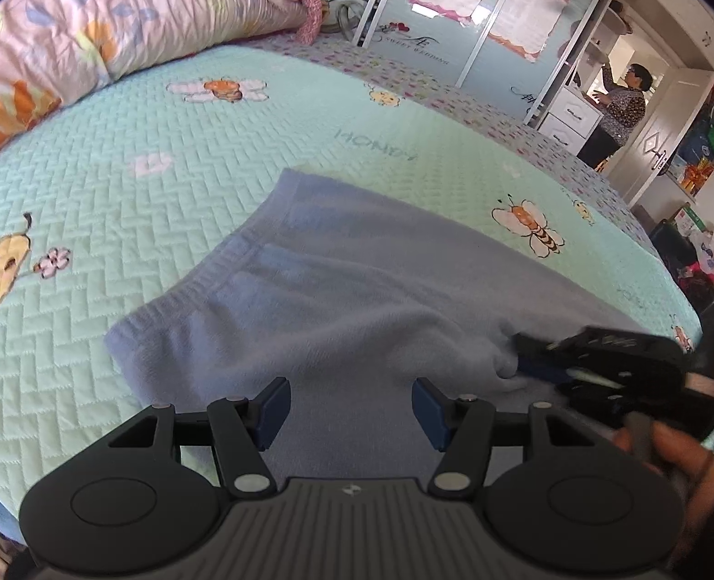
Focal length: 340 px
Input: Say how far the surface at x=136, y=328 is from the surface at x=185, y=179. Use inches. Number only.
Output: 7.4
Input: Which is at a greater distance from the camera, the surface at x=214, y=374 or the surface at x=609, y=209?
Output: surface at x=609, y=209
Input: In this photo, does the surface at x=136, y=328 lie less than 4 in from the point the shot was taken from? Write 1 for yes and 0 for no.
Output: 0
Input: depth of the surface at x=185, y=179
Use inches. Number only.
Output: 11.7
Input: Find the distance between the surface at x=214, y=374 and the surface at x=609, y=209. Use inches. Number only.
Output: 49.1
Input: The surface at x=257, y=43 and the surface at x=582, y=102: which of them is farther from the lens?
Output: surface at x=582, y=102
